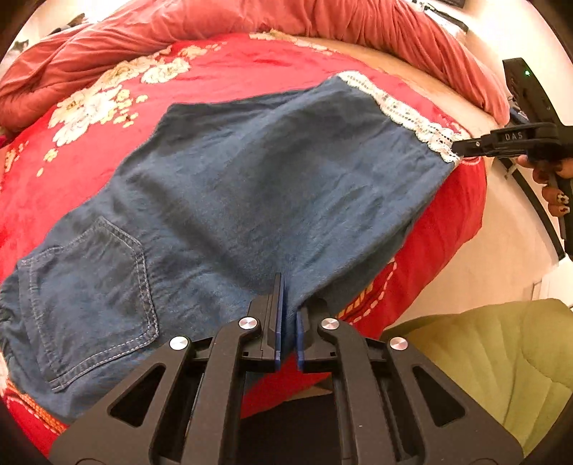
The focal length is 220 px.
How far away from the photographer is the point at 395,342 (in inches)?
2.51

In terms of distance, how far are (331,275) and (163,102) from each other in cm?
30.7

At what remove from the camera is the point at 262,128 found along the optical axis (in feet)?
0.525

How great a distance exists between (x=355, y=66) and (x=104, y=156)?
1.471 feet

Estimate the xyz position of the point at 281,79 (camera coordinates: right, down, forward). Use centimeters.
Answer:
(-0.7, -23.3, 28.9)

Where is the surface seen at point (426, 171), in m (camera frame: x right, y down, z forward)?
(0.134, -0.054, 0.175)

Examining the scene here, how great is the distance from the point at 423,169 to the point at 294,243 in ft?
0.487

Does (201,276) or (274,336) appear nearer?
(274,336)

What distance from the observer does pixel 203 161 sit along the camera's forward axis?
0.507 ft

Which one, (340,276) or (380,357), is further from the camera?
(340,276)

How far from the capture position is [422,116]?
0.751 feet

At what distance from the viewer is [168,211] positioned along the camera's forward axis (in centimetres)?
12.9

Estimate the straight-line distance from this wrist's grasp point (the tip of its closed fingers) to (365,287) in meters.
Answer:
0.052

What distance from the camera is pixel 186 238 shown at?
12.5 centimetres

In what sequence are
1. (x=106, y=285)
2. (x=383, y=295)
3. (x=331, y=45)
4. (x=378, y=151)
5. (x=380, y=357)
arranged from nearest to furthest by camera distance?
(x=380, y=357), (x=106, y=285), (x=383, y=295), (x=378, y=151), (x=331, y=45)

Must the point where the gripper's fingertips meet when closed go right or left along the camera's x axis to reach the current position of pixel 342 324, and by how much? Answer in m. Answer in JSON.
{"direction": "right", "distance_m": 0.022}

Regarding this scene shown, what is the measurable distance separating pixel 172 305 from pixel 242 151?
11.3 cm

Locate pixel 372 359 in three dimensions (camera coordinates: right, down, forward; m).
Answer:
(0.031, 0.047, 0.064)

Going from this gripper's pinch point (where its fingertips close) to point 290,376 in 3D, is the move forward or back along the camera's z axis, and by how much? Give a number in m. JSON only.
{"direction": "back", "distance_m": 0.019}

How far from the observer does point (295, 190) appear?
0.497 ft

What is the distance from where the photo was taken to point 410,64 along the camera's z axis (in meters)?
0.509

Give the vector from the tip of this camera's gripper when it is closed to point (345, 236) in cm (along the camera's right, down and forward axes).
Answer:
(3.7, -3.0, 0.0)

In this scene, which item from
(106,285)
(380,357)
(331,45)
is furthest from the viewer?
(331,45)

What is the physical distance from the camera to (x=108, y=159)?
0.176 metres

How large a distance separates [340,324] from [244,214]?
87 mm

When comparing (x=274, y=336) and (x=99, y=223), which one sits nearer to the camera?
(x=274, y=336)

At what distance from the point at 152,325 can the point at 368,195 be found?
0.165m
